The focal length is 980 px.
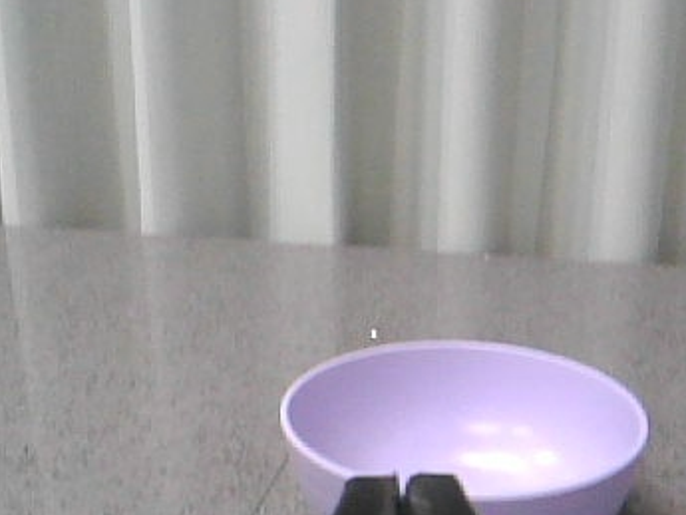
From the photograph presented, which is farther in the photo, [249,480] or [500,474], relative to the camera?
[249,480]

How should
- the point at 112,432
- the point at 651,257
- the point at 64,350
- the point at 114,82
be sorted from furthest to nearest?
the point at 114,82, the point at 651,257, the point at 64,350, the point at 112,432

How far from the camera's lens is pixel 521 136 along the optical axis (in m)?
0.78

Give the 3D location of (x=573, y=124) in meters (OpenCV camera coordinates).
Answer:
(0.182, -0.105, 0.772)

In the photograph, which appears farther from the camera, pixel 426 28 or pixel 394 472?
pixel 426 28

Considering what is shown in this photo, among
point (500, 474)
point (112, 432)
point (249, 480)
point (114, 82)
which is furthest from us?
point (114, 82)

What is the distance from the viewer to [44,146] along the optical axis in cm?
86.9

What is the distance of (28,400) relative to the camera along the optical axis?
1.692 feet

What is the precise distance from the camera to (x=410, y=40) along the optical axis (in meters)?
0.79

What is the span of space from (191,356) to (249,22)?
13.74 inches

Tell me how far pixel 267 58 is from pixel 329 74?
64 millimetres

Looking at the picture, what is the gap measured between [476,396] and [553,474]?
48 mm

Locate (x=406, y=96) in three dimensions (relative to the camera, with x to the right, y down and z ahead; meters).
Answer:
(0.052, -0.130, 0.799)

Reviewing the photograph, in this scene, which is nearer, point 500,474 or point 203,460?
point 500,474

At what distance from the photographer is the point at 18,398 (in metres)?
0.52

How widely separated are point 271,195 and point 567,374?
0.48 meters

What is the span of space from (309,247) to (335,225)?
2.8 cm

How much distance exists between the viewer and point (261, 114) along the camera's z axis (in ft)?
2.73

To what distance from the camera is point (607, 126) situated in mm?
754

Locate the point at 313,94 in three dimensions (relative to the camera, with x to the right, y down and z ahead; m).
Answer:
(-0.023, -0.129, 0.790)

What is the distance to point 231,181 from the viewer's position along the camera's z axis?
861mm

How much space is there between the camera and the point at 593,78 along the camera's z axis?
755 millimetres

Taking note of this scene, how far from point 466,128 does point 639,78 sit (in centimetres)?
13.5
